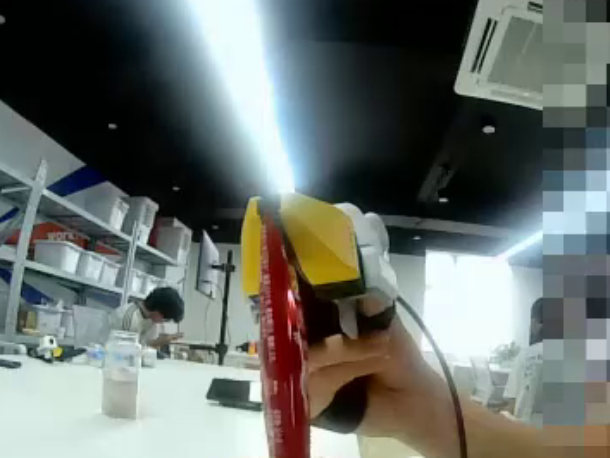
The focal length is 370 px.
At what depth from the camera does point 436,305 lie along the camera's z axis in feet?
16.334

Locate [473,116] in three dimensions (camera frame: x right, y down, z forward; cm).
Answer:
(128.7, -92.7, 252.8)

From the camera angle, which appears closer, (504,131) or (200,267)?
(200,267)

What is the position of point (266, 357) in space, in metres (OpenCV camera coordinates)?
(-0.011, 0.036, 0.099)

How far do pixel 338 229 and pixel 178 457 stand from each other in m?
0.459

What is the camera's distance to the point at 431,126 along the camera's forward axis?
2.866 meters

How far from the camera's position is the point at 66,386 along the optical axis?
712mm

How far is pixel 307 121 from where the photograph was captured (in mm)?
3048

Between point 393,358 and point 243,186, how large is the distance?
4.191 metres

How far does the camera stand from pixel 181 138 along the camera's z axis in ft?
10.803

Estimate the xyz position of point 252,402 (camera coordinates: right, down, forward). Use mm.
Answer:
(-131, 422, 814)

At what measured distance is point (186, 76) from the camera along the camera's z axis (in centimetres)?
246.1

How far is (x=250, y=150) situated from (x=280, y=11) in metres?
1.740

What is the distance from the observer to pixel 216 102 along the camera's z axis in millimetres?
2785

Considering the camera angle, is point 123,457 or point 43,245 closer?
point 123,457

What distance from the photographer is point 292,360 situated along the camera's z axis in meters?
0.098

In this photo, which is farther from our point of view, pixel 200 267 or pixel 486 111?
pixel 486 111

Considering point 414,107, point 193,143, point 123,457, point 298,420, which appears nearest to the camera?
point 298,420

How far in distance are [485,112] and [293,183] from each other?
2.241m

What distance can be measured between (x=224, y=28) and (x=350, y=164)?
6.992ft

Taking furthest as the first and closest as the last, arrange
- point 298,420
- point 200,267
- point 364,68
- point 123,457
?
1. point 364,68
2. point 200,267
3. point 123,457
4. point 298,420

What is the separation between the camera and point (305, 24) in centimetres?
202.4

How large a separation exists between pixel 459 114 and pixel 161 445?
2.815m
